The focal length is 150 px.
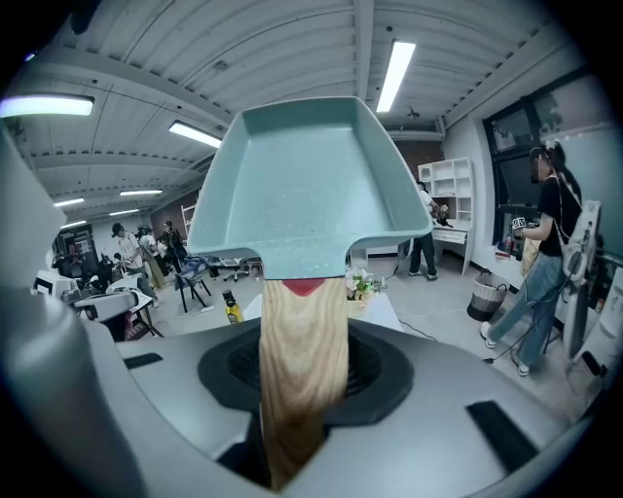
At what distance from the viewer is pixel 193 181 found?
3854mm

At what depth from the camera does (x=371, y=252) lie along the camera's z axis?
3.236 metres

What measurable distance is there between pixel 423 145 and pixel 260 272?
183.01 inches

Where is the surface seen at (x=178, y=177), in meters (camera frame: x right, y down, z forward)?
(-3.882, -2.012, 3.315)

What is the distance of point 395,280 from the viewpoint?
7.098 ft

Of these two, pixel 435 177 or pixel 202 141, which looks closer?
pixel 202 141

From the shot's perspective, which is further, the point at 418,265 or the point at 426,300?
the point at 418,265

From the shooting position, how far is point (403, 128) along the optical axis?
2.387m

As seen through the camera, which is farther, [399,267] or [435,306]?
[399,267]

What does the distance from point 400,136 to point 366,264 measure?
104.55 inches

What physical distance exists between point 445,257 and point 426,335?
7.880 ft

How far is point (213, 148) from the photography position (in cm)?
256.7

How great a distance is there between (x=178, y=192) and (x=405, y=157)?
6852 mm

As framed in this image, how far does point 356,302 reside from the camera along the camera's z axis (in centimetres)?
53.5

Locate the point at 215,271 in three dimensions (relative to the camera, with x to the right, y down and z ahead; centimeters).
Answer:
(-244.9, 70.6, 346.9)

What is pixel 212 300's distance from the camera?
7.414 ft

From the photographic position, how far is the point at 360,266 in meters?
2.881

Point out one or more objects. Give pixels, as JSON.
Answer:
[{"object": "wooden handle", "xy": [302, 355]}]
